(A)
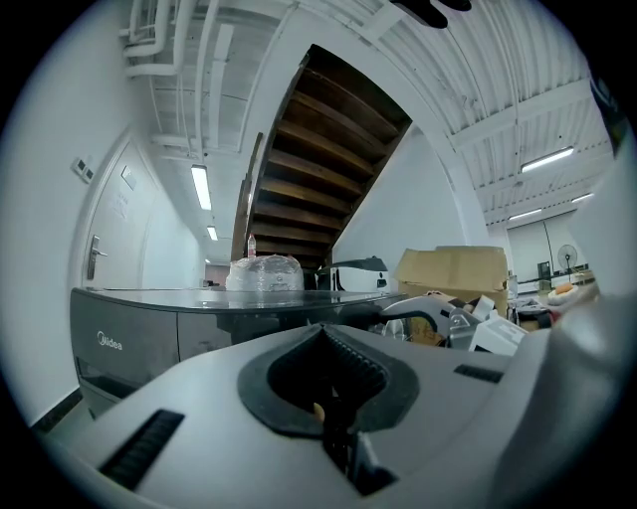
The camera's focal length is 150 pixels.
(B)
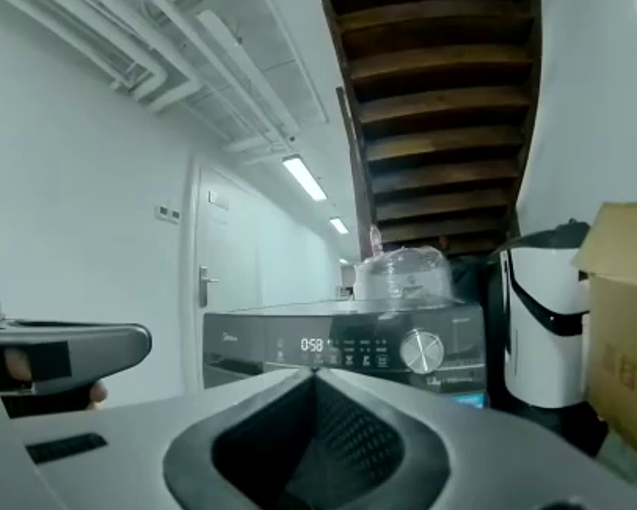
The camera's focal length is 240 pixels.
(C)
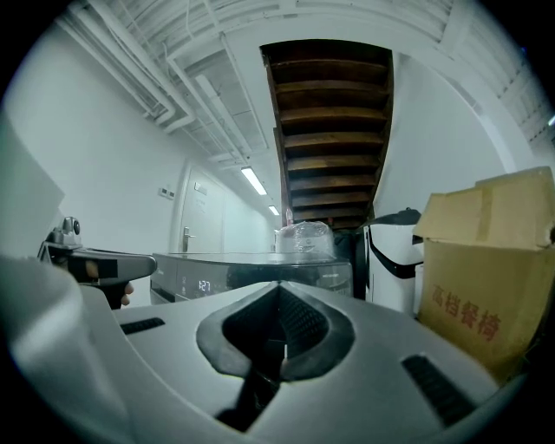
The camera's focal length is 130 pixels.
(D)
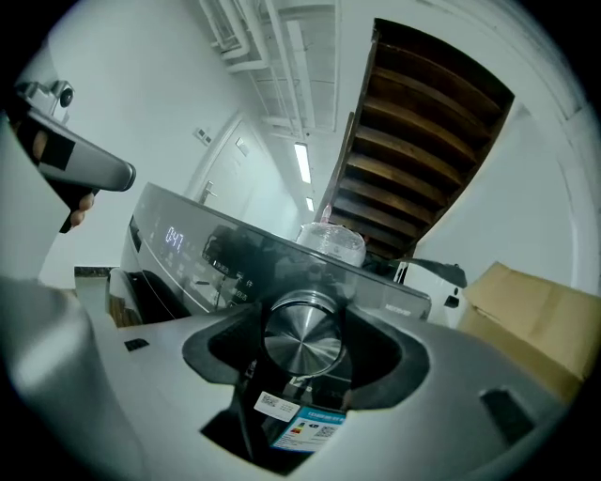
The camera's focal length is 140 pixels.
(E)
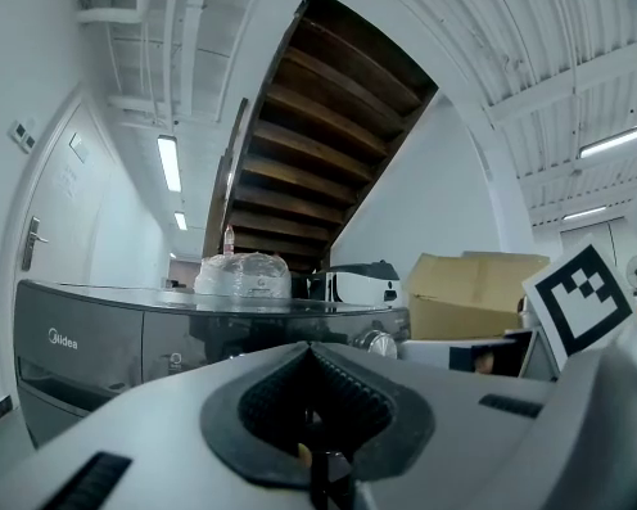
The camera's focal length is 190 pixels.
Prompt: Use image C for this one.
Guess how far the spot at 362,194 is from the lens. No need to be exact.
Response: 6 ft.

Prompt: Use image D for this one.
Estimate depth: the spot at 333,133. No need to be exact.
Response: 5 ft.

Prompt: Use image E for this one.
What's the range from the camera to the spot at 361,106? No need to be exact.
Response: 4 ft.

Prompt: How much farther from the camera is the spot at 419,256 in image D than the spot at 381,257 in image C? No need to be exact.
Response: 2 ft.

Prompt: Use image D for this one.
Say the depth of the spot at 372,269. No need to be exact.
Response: 5 ft.

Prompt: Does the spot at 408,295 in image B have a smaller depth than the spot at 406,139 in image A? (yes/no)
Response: Yes.

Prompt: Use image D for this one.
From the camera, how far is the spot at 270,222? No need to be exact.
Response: 11 ft.

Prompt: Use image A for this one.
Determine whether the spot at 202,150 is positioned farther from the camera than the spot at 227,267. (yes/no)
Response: No.

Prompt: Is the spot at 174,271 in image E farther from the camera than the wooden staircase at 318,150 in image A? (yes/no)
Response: Yes.

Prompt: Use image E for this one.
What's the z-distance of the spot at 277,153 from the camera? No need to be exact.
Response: 5 ft.

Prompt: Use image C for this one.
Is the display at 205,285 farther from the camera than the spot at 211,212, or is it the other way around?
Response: The spot at 211,212.

